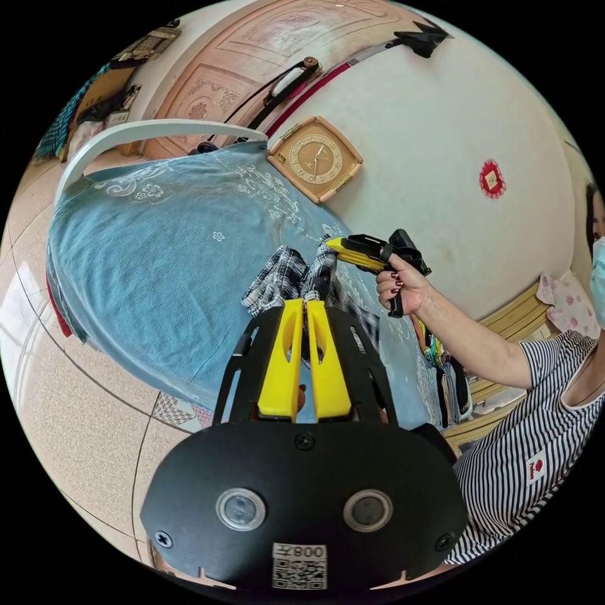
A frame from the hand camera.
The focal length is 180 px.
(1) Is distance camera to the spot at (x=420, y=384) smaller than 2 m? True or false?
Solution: true
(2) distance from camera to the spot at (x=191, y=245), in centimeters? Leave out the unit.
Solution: 27.8
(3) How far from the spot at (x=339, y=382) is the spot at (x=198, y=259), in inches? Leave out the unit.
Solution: 12.5
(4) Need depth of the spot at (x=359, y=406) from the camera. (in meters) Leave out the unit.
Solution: 0.062
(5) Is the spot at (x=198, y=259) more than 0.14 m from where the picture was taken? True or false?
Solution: true
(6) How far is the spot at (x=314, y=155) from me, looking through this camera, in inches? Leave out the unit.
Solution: 32.4
